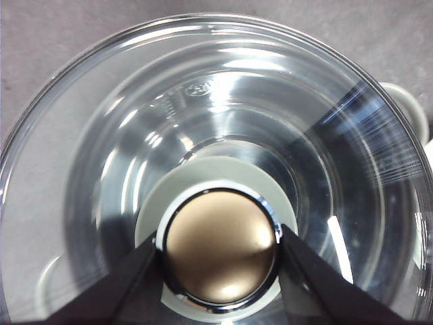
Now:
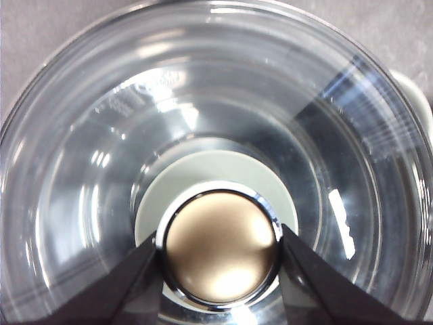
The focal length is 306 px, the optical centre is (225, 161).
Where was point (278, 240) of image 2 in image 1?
moved
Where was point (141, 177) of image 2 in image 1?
hidden
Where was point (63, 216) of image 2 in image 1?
[116, 192]
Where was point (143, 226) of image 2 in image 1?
moved
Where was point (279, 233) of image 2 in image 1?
moved
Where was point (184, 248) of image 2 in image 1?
moved
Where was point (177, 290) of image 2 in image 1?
moved
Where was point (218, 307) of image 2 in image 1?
moved
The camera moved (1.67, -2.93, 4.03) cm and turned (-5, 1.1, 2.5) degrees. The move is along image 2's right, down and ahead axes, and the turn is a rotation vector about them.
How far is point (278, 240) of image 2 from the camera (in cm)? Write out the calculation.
In image 1: it moved, so can't triangulate
Depth by eye ≈ 11.0 cm
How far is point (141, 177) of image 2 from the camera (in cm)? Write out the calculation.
In image 1: hidden, so can't triangulate
Depth by eye ≈ 27.2 cm
